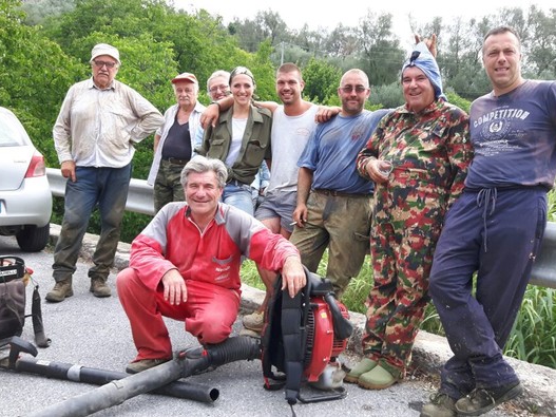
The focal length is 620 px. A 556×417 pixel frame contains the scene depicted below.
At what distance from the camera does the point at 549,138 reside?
2.93 metres

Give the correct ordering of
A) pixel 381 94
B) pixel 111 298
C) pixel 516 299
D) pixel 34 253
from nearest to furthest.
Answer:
pixel 516 299 → pixel 111 298 → pixel 34 253 → pixel 381 94

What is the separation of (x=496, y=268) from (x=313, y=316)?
948 millimetres

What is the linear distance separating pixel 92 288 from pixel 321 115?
8.21ft

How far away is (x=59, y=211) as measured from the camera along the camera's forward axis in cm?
1483

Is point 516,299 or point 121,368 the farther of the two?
point 121,368

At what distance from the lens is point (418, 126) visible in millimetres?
3449

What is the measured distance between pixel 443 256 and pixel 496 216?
0.33 meters

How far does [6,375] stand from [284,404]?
1.57m

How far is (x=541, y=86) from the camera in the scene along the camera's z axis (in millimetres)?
2980

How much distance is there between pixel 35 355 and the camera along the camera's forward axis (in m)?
3.49

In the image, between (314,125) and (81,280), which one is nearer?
(314,125)

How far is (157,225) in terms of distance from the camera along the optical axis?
3693 millimetres

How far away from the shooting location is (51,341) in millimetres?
4022

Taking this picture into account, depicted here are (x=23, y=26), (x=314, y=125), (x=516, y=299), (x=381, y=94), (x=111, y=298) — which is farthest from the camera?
(x=381, y=94)

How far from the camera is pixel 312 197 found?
4.05 m

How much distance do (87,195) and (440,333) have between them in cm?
303

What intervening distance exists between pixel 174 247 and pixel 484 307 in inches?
70.2

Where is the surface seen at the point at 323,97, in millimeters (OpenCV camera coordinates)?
(3424, -8349, 46543)

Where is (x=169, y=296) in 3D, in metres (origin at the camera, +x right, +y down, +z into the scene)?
(-0.58, 0.47, 3.32)

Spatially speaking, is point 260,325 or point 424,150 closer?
point 424,150

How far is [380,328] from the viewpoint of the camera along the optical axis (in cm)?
349

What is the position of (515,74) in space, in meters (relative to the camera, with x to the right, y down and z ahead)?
(1.18, -0.67, 3.04)
